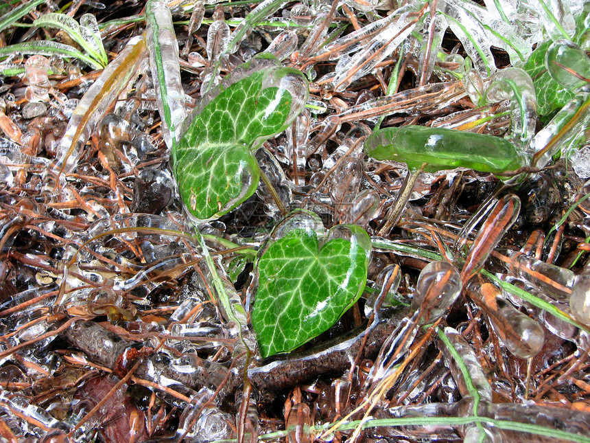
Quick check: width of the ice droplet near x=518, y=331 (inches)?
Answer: 0.4
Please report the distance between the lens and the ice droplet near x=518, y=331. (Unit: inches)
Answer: 6.3
